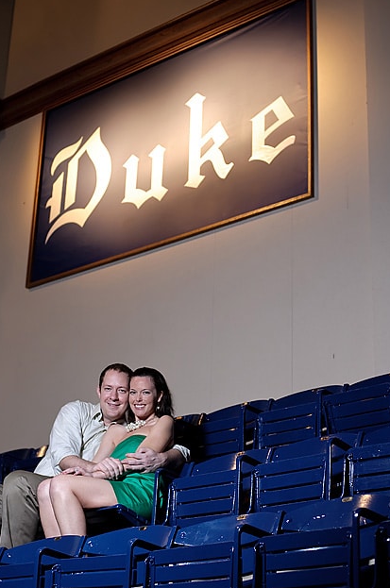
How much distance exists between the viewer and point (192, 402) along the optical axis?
20.7ft

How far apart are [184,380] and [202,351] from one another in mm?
250

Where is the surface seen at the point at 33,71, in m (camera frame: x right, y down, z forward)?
(-1.51, -2.09, 8.43)

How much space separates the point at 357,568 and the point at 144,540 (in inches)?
37.3

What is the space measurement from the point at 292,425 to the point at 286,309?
55.1 inches

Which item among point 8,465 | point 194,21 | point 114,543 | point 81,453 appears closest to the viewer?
point 114,543

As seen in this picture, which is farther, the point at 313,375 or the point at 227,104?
the point at 227,104

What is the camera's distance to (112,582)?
3.14 metres

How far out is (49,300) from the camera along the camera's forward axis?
7.48 metres

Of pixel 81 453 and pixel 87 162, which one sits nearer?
pixel 81 453

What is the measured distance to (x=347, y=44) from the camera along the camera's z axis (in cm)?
630

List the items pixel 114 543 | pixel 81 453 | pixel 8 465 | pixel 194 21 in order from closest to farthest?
pixel 114 543 → pixel 81 453 → pixel 8 465 → pixel 194 21

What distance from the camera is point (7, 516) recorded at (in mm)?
4292

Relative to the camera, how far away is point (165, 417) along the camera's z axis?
4421mm

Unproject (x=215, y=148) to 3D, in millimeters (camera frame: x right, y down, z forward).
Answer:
(155, -1087, 6739)

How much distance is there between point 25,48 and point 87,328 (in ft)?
10.2

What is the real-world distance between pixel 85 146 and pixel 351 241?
285cm

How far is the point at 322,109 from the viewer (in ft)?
20.6

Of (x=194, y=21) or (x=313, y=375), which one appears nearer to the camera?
(x=313, y=375)

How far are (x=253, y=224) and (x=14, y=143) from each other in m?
3.04

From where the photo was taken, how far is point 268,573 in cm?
282

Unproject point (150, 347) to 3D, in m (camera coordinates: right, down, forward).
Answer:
(-0.33, 0.40, 6.69)

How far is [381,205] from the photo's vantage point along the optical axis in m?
5.68
